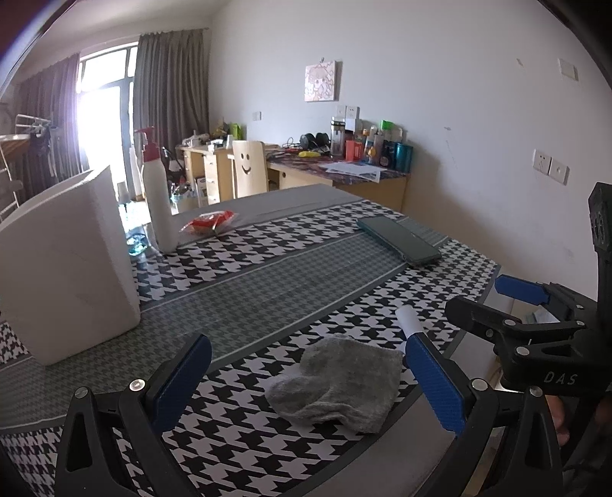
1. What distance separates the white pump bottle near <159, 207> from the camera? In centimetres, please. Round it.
Approximately 28 centimetres
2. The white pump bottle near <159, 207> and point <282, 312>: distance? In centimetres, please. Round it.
Approximately 23 centimetres
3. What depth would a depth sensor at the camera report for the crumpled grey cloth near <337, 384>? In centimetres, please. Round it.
Approximately 15 centimetres
